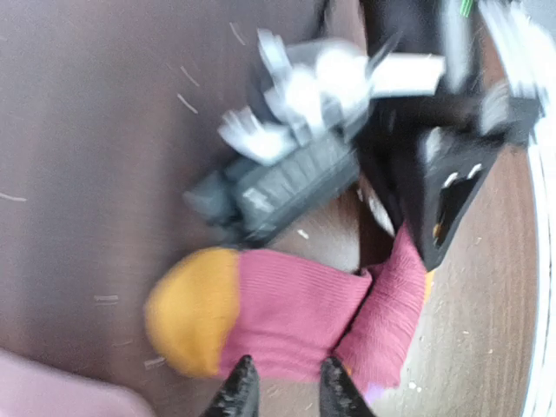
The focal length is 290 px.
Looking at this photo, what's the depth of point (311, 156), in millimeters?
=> 92 millimeters
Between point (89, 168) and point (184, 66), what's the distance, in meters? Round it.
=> 0.10 meters
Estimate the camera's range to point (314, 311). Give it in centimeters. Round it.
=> 15 centimeters
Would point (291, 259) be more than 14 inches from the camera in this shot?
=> Nope
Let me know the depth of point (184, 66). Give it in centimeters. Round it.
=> 19 centimeters
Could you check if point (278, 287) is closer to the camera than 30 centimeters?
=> Yep
